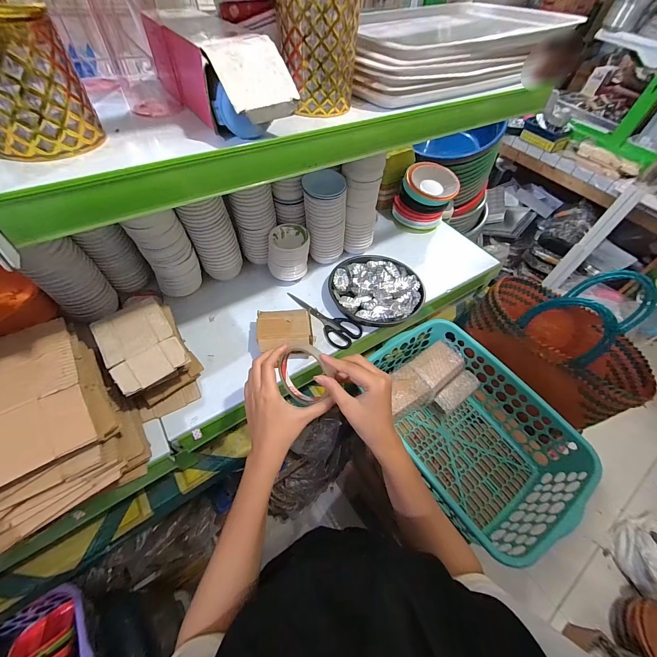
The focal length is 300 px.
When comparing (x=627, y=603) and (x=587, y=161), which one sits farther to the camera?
(x=587, y=161)

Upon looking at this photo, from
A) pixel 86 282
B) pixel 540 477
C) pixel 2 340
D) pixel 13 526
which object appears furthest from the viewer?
pixel 540 477

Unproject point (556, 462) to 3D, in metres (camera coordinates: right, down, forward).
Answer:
(0.494, 0.289, 0.638)

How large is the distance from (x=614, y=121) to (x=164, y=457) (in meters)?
2.515

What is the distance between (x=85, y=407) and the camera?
362 millimetres

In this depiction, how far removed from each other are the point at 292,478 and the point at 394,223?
3.134 ft

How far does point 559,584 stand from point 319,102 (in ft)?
6.320

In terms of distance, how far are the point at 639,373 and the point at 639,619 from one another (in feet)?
4.015

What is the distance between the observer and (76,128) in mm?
293

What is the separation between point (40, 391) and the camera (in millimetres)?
366

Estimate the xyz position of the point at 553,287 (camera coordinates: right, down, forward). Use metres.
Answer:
(0.626, -0.113, 0.823)

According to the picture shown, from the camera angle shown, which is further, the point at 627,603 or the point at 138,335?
the point at 627,603

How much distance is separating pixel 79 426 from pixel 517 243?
2.318 meters

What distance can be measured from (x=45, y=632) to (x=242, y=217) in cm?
87.3

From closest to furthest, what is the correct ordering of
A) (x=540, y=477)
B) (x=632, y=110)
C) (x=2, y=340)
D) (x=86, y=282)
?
(x=2, y=340) < (x=86, y=282) < (x=540, y=477) < (x=632, y=110)

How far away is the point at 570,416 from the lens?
0.685m

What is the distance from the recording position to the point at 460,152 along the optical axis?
3.482ft

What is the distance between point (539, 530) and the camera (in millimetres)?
518

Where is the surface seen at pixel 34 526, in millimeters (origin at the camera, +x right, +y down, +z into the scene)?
(-352, 237, 354)

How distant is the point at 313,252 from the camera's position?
717 millimetres

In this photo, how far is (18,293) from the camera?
1.892ft

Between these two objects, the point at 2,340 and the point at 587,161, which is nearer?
the point at 2,340

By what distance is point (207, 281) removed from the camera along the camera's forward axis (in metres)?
0.681
